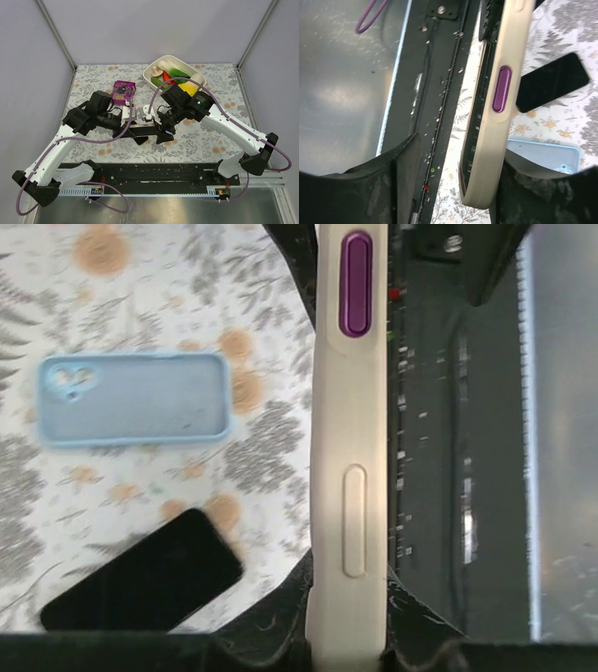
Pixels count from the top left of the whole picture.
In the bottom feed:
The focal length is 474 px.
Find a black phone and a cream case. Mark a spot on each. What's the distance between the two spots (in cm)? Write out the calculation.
Black phone: at (144, 586), depth ≈ 36.6 cm
Cream case: at (131, 417), depth ≈ 38.8 cm
Offset across the image ≈ 13.8 cm
Depth offset = 38.8 - 36.6 = 2.2 cm
Straight-line distance = √(offset across the image² + depth offset²) = √(13.8² + 2.2²) = 14.0 cm
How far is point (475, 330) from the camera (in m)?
0.444
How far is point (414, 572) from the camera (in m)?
0.403
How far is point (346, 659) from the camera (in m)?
0.075
